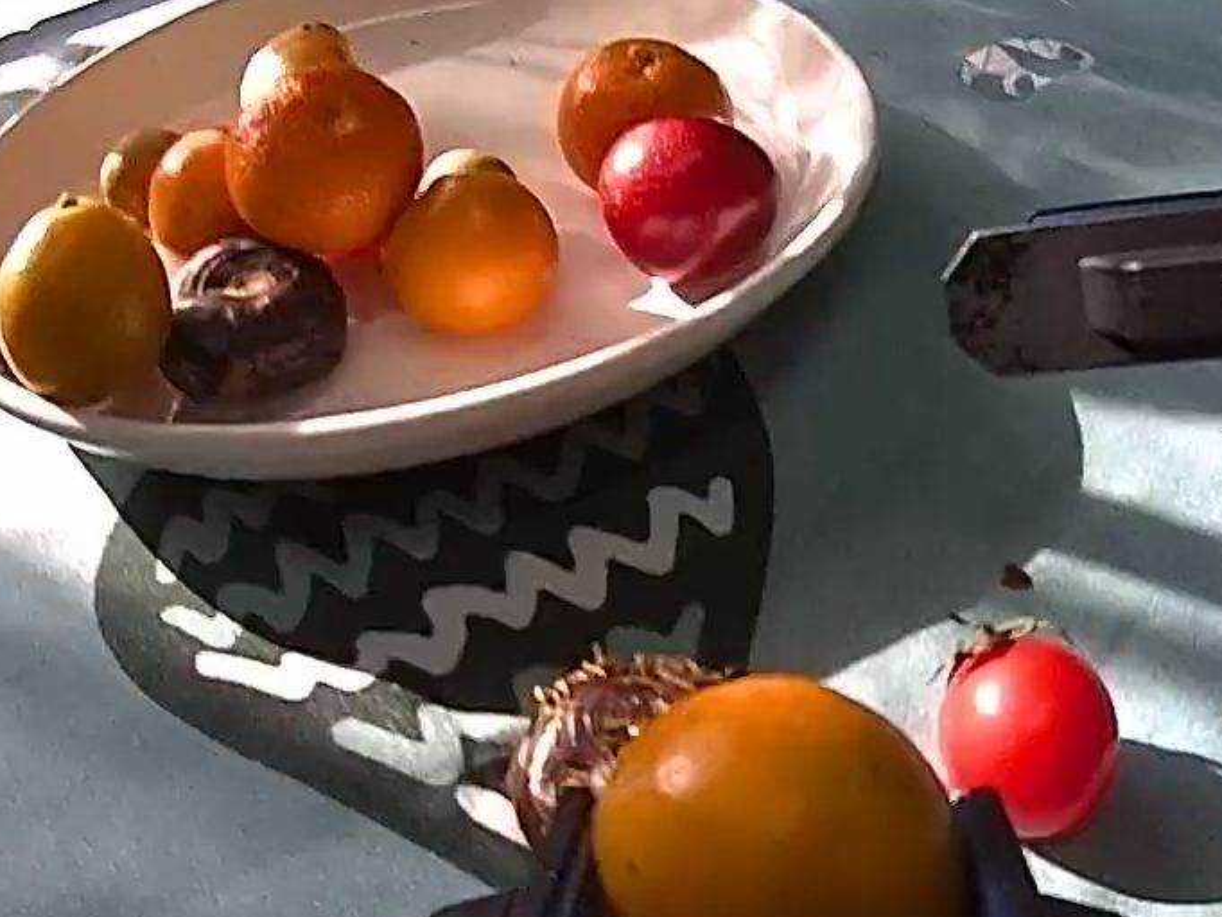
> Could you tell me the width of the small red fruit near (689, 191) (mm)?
roughly 39 millimeters
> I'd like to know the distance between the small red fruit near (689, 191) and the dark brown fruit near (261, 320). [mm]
roughly 96 millimeters
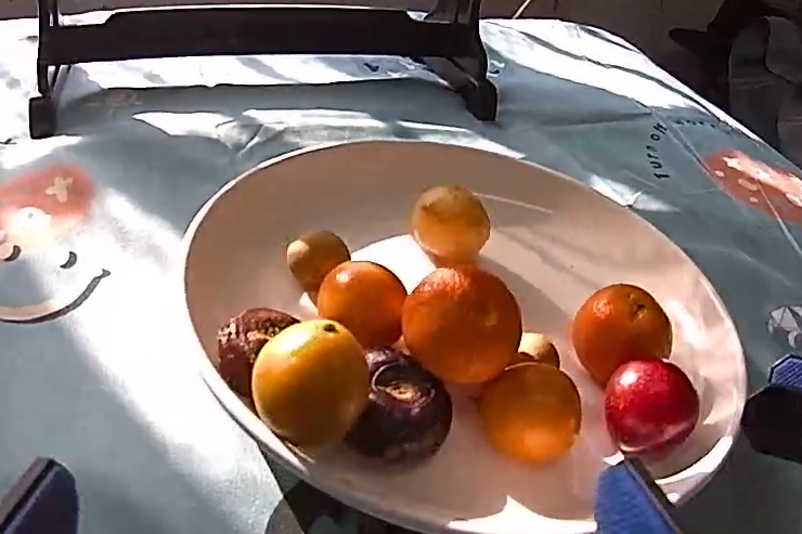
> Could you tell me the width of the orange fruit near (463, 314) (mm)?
roughly 44 millimeters
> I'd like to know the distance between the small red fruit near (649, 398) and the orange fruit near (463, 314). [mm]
roughly 80 millimeters
